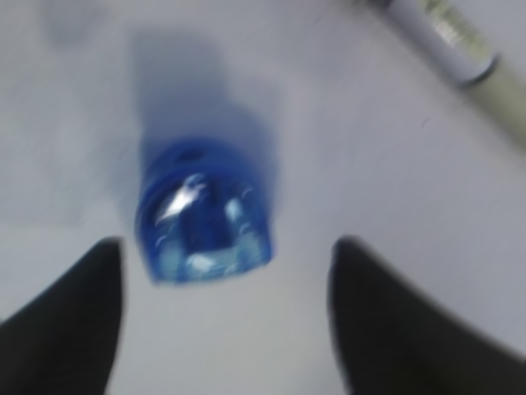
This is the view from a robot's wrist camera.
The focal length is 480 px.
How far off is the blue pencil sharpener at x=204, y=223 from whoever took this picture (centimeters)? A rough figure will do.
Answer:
13cm
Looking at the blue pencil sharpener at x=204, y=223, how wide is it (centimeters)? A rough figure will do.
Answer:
3cm
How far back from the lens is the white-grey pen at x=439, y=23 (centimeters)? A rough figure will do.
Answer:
12cm
